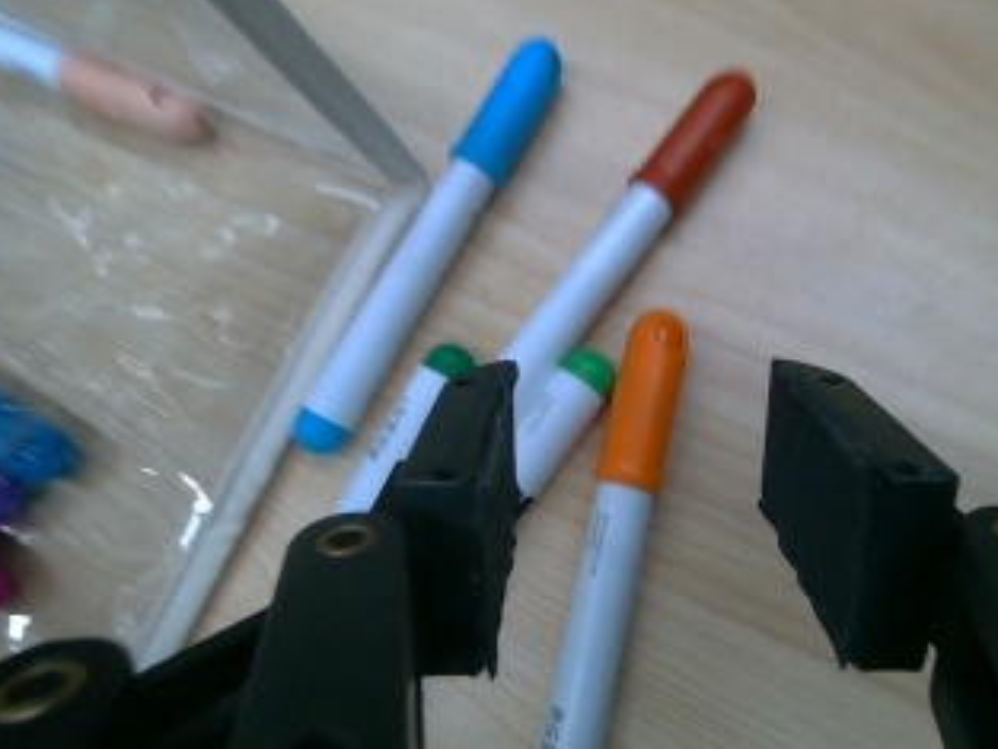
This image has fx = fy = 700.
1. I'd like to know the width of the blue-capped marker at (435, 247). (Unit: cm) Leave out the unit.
1.4
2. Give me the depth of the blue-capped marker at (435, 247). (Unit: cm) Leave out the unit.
19.2
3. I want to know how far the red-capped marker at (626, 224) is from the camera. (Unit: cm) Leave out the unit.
19.0
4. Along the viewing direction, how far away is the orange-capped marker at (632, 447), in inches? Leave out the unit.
6.9
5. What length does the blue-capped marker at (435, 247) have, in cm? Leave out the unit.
13.3
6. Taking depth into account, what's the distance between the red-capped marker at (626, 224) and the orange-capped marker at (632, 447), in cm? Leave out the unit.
6.1
